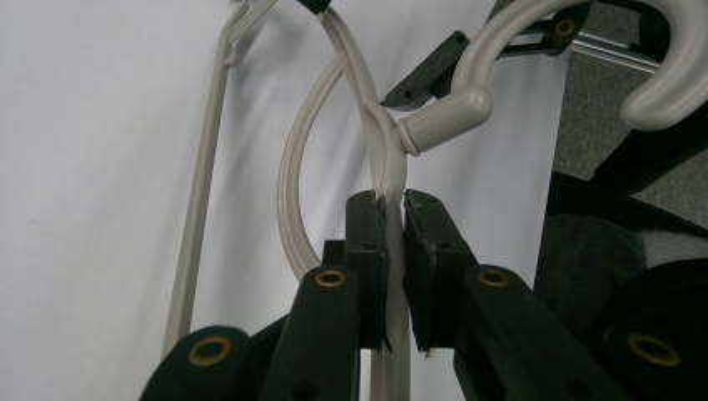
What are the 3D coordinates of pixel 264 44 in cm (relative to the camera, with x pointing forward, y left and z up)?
(25.4, 6.3, 11.0)

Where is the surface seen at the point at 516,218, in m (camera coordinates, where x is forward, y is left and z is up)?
(0.216, -0.097, -0.011)

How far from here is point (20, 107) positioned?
0.23 m

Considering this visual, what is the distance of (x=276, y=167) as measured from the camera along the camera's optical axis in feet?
0.73

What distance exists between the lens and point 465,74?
93 millimetres

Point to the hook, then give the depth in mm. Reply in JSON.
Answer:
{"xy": [481, 57], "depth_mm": 94}

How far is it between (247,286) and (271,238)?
0.096 feet

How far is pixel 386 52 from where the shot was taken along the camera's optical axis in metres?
0.26

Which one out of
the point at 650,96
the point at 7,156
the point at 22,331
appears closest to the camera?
the point at 650,96

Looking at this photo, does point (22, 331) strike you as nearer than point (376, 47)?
Yes

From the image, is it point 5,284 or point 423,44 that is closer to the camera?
point 5,284

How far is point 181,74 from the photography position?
0.24 meters

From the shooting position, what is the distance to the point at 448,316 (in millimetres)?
75

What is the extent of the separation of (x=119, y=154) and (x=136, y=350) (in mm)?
116

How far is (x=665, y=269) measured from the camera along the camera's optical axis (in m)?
0.28

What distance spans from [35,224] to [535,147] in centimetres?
30.2

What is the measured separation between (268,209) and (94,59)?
0.544ft

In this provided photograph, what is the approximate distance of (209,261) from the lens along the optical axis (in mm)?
200
